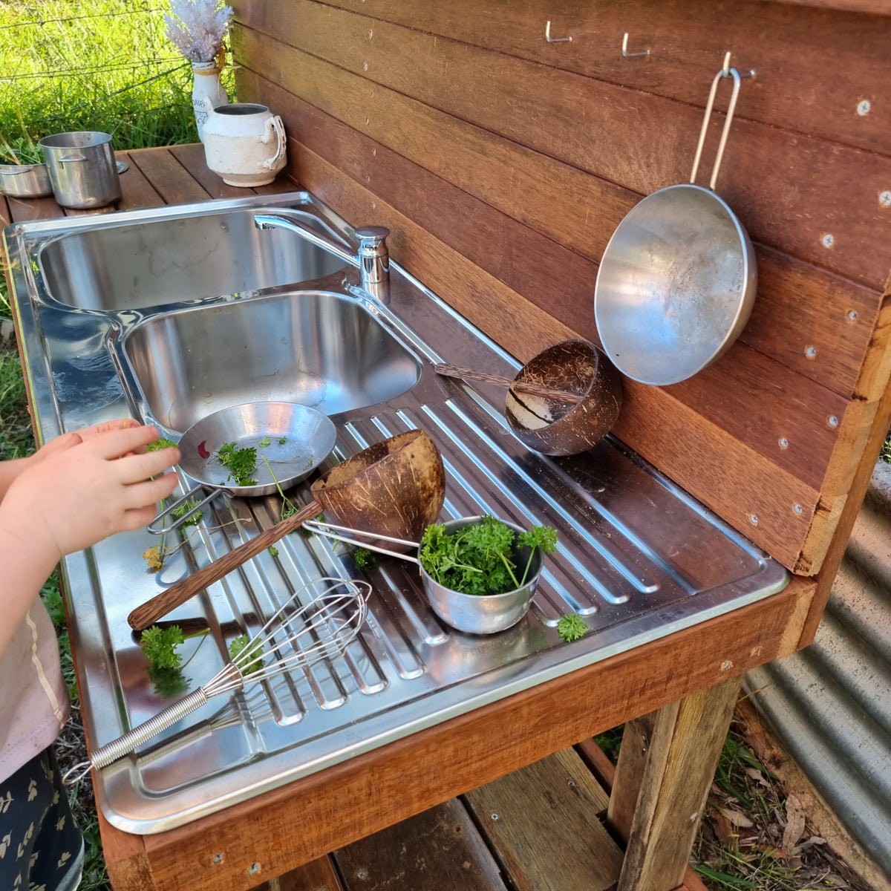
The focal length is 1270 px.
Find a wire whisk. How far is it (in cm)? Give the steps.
Position in the image: (260, 658)
Edges: (62, 780), (370, 588)
Apparent size = sqrt((370 - 62)^2 + (780 - 588)^2) = 363 px
True size: about 26.9 cm
Depth = focal length * true size / apparent size = 1270 * 26.9 / 363 = 94.1 cm
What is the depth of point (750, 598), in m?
0.995
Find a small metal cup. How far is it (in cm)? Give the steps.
Position in the image: (484, 604)
Edges: (433, 610), (540, 575)
Apparent size = sqrt((540 - 433)^2 + (610 - 575)^2) = 113 px
True size: about 8.2 cm
Depth = focal length * true size / apparent size = 1270 * 8.2 / 113 = 92.2 cm
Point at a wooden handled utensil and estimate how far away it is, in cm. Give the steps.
Position in the image: (351, 500)
Edges: (129, 615), (439, 459)
Apparent size = sqrt((439 - 129)^2 + (615 - 459)^2) = 347 px
True size: about 26.9 cm
Depth = focal length * true size / apparent size = 1270 * 26.9 / 347 = 98.5 cm
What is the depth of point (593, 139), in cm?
109.3
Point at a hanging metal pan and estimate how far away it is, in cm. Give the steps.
Position in the image: (677, 276)
Edges: (645, 383), (736, 70)
Apparent size = sqrt((736 - 645)^2 + (383 - 70)^2) = 326 px
True size: about 25.7 cm
Depth = focal length * true size / apparent size = 1270 * 25.7 / 326 = 100.1 cm
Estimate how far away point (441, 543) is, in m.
0.946
